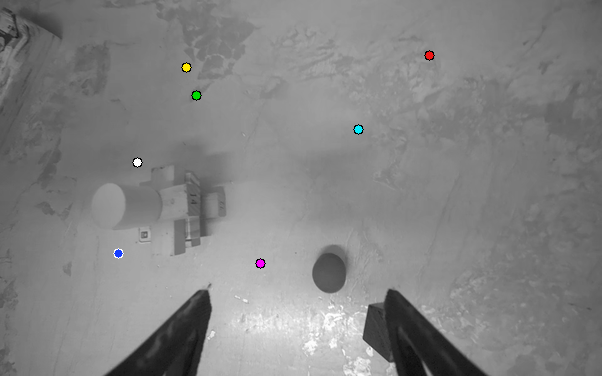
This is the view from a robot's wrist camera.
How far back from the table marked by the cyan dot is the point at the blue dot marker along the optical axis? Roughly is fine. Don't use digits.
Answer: Fifty-one millimetres.
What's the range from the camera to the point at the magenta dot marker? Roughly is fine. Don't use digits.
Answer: Two hundred twenty-one millimetres.
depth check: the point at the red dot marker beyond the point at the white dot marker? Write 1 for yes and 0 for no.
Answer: 0
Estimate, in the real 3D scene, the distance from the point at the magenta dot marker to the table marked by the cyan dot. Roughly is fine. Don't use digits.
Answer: One hundred sixty-three millimetres.
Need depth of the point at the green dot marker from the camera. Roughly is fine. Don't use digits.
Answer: Two hundred sixty-four millimetres.
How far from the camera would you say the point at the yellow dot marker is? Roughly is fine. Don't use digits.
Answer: Two hundred seventy-three millimetres.
